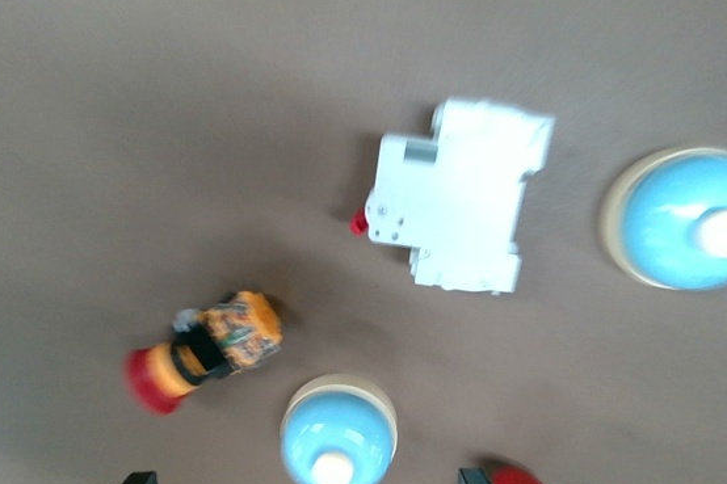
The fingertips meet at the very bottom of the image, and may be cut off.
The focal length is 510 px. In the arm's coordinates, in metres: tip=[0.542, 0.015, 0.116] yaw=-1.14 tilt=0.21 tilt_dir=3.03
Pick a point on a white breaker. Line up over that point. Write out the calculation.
White breaker: pixel (459, 197)
Spot straight below the gripper: (342, 341)
Error right in the image ≈ 0.054 m
Error up in the image ≈ 0.081 m
Image right, in the arm's axes = (cos(yaw), sin(yaw)) = (cos(-1.14), sin(-1.14)) = (0.418, -0.909)
Image up, in the arm's axes = (-sin(yaw), cos(yaw)) = (0.909, 0.418)
Move = error right · image right + error up · image up = 0.054 · (0.418, -0.909) + 0.081 · (0.909, 0.418) = (0.096, -0.015) m
Goal = tip + move = (0.542, 0.015) + (0.096, -0.015) = (0.638, 0.000) m
Distance to move = √(0.096² + (-0.015)²) = 0.097 m
Lined up to begin with (within 0.02 m)? 0.097 ≥ 0.02, so no
